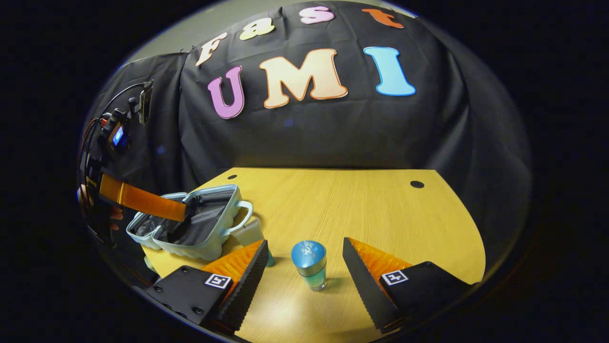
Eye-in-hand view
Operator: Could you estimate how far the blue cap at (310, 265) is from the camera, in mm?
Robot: 133 millimeters
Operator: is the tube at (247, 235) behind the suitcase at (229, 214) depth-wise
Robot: No
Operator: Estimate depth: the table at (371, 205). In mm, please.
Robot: 423 millimeters
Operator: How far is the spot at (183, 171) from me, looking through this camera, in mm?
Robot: 920 millimeters
